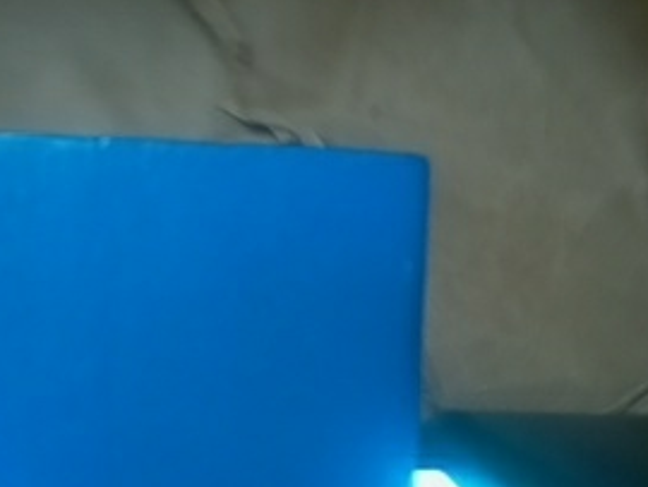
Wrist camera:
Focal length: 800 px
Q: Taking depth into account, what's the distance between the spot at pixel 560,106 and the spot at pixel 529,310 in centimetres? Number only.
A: 4.2
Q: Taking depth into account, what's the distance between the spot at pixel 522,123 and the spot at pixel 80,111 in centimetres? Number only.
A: 8.9
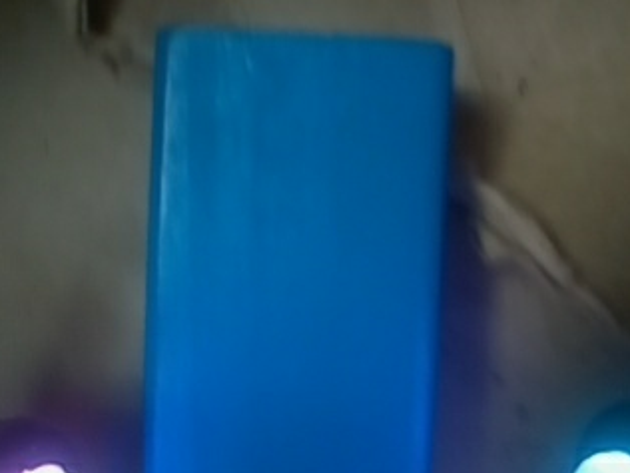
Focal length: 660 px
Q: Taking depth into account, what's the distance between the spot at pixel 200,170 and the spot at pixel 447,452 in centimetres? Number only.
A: 4.6
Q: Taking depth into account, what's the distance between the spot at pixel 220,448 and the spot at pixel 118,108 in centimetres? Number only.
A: 4.8
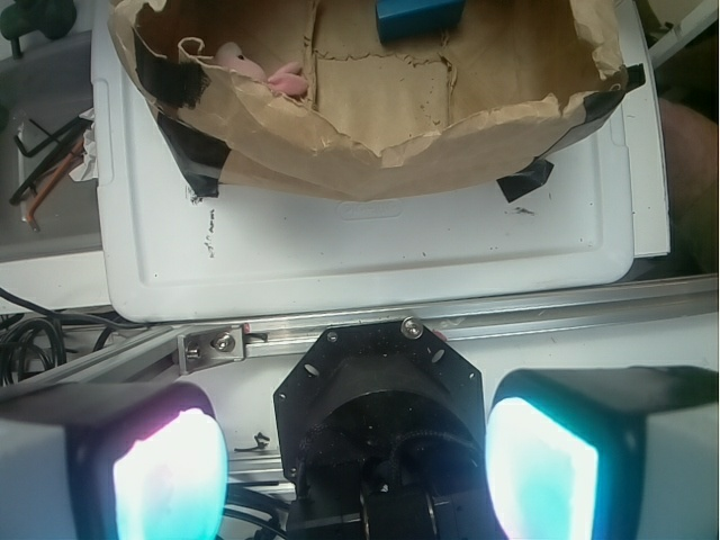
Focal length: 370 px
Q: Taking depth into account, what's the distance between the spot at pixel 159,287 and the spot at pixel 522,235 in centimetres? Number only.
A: 28.4
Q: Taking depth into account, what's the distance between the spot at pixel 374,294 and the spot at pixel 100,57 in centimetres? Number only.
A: 30.0
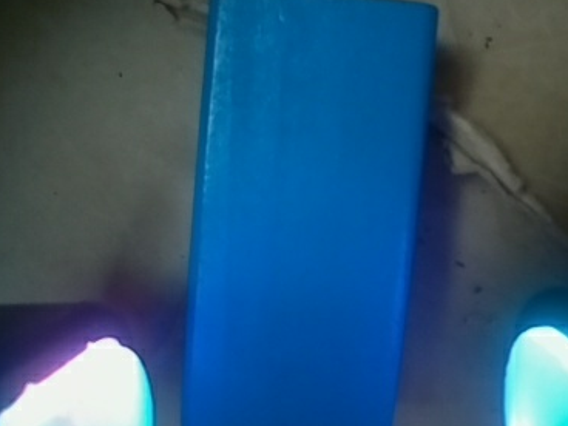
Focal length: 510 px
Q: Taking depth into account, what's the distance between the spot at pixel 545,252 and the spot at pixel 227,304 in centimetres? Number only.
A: 5.0
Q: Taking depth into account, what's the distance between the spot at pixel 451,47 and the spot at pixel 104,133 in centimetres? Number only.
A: 6.4
